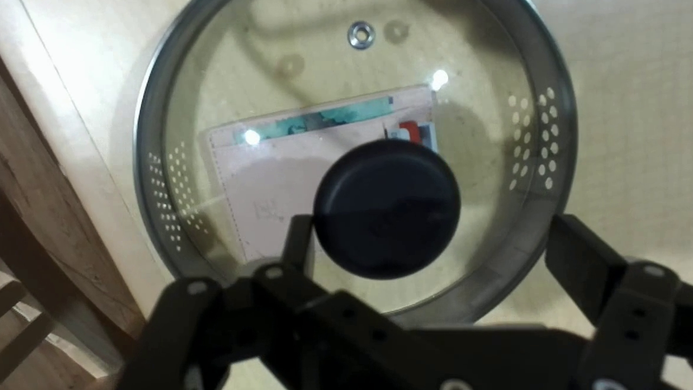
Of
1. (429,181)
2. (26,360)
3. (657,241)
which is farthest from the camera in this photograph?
(26,360)

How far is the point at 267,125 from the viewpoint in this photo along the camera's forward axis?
0.21 m

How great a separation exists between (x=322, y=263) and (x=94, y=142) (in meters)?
0.13

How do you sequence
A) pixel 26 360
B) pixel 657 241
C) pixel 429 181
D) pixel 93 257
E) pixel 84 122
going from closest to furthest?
pixel 429 181 → pixel 84 122 → pixel 657 241 → pixel 26 360 → pixel 93 257

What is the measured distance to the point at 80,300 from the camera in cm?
52.9

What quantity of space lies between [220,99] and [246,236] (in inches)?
2.82

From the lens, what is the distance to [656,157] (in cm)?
24.9

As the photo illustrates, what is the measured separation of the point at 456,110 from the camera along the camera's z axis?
0.23 metres

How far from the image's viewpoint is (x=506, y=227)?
25.2 cm

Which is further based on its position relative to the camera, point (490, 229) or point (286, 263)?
point (490, 229)

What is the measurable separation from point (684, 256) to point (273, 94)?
0.893 ft

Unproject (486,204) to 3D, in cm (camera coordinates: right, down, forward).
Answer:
(8.0, 0.5, 24.7)

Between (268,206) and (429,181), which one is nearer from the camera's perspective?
(429,181)

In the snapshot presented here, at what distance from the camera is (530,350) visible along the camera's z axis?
0.297 ft

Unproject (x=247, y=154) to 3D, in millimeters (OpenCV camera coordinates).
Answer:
(-49, -20, 216)

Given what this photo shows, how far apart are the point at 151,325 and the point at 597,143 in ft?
0.79

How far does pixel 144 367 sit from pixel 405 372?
0.161 feet

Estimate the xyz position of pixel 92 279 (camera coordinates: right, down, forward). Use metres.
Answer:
(-0.607, 0.201, 1.049)

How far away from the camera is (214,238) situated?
0.23m

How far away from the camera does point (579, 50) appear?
224mm

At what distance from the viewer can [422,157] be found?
160mm

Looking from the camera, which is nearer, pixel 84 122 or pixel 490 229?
pixel 84 122

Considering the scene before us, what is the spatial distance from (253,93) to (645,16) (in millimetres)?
205
